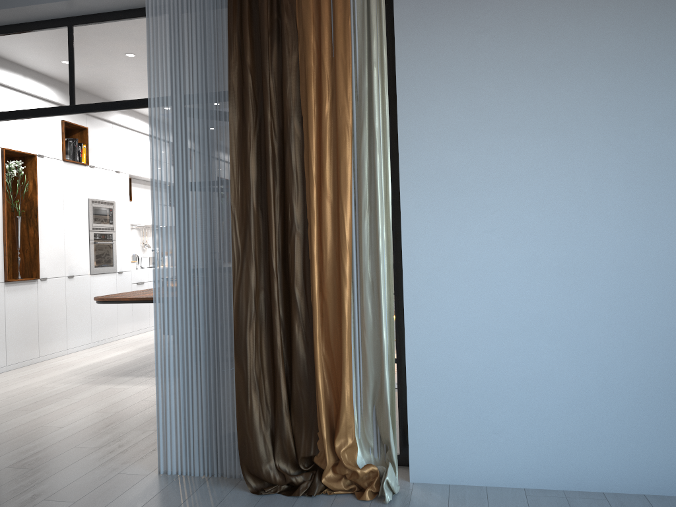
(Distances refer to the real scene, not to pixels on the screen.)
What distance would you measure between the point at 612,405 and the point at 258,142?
85.5 inches

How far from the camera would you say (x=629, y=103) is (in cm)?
279

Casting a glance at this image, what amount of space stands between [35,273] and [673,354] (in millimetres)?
6427

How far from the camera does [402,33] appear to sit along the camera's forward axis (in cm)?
301

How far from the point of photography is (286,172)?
301 centimetres

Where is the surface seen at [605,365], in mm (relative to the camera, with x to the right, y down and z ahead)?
(1277, 609, 2800)

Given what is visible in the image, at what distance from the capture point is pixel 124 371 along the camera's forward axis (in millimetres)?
6009

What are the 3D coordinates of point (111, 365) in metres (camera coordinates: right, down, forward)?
(-2.48, 1.39, 6.39)

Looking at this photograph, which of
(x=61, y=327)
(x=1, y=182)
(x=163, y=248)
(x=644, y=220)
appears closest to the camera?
(x=644, y=220)

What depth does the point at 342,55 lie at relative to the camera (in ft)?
9.79

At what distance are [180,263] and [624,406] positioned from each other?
2.37 meters

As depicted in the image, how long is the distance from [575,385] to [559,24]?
1.75 metres

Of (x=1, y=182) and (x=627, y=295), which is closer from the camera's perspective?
(x=627, y=295)

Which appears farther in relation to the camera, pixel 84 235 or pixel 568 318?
pixel 84 235

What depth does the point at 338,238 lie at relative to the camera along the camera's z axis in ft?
9.75

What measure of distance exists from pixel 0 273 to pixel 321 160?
479 centimetres

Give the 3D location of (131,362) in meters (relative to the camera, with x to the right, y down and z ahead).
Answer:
(-2.29, 1.38, 6.51)

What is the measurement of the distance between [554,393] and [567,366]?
0.14m

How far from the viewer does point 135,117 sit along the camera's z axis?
879cm

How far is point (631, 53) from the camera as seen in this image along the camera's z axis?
2.79 metres

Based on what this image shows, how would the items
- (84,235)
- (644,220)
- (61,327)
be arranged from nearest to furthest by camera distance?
(644,220) → (61,327) → (84,235)

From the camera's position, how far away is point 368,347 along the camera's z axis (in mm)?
2943
